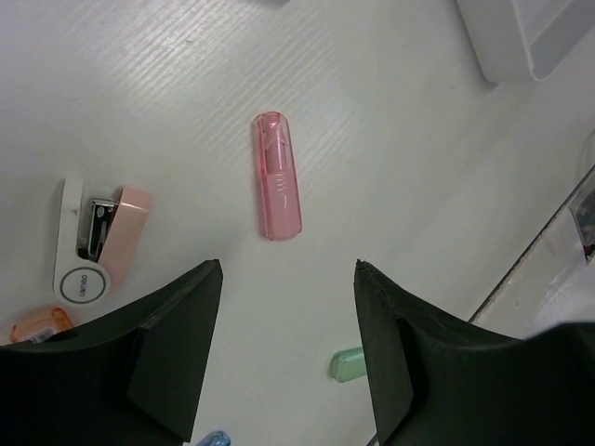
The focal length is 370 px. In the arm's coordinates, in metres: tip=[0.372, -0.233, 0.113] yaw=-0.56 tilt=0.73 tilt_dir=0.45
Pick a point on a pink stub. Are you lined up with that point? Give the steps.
Pink stub: at (277, 175)
Where the gripper would land, going straight down: (223, 215)
Gap right in the image ≈ 0.034 m
Gap up in the image ≈ 0.025 m
Image right, in the arm's axes = (cos(yaw), sin(yaw)) = (cos(-0.56), sin(-0.56)) = (0.847, -0.531)
Image up, in the arm's axes = (-sin(yaw), cos(yaw)) = (0.531, 0.847)
Move = gap right · image right + gap up · image up = 0.034 · (0.847, -0.531) + 0.025 · (0.531, 0.847) = (0.042, 0.003) m
Target = tip + move = (0.372, -0.233) + (0.042, 0.003) = (0.414, -0.230) m
Distance to move = √(0.042² + 0.003²) = 0.042 m
Lined up (within 0.02 m)? 0.042 ≥ 0.02, so no
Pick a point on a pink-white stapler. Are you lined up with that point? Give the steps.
Pink-white stapler: at (93, 243)
Where the gripper would land, going straight down: (223, 215)
Gap right in the image ≈ -0.075 m
Gap up in the image ≈ -0.002 m
Image right, in the arm's axes = (cos(yaw), sin(yaw)) = (cos(-0.56), sin(-0.56)) = (0.847, -0.531)
Image up, in the arm's axes = (-sin(yaw), cos(yaw)) = (0.531, 0.847)
Move = gap right · image right + gap up · image up = -0.075 · (0.847, -0.531) + (-0.002) · (0.531, 0.847) = (-0.065, 0.038) m
Target = tip + move = (0.372, -0.233) + (-0.065, 0.038) = (0.307, -0.195) m
Distance to move = √((-0.065)² + 0.038²) = 0.075 m
Lined up (within 0.02 m)? 0.075 ≥ 0.02, so no
